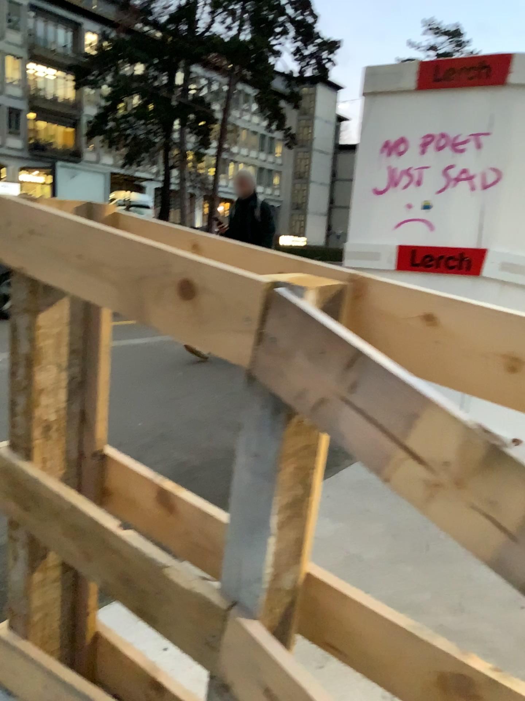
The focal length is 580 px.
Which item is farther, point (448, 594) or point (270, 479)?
point (448, 594)

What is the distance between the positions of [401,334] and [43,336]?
706mm

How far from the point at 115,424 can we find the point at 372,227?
193cm

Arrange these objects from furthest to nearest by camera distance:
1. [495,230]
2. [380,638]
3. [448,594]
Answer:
1. [495,230]
2. [448,594]
3. [380,638]

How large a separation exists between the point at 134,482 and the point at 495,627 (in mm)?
1260

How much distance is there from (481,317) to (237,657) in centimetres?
62

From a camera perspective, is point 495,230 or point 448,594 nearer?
point 448,594

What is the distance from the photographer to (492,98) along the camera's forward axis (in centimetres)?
305

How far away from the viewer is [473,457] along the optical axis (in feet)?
2.15

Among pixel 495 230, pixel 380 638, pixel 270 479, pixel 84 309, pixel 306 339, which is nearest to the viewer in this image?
pixel 306 339

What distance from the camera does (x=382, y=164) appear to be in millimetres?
3447

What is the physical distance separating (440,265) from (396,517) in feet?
5.11

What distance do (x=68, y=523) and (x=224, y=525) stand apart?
298 millimetres

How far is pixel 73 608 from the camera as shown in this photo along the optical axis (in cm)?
133

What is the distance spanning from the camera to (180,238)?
1.02 meters

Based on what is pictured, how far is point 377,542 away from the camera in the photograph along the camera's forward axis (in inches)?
84.7

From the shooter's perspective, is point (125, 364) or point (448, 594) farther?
point (125, 364)

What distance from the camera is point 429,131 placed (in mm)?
3264

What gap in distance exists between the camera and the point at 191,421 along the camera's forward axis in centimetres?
339

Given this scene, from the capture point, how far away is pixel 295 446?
0.88 meters

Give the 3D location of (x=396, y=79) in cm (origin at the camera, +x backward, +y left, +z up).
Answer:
(-332, -77, 150)

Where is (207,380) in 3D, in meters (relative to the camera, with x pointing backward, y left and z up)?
(-4.10, 0.38, -0.27)

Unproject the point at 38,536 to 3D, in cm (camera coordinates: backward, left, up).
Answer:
(-113, 43, -38)
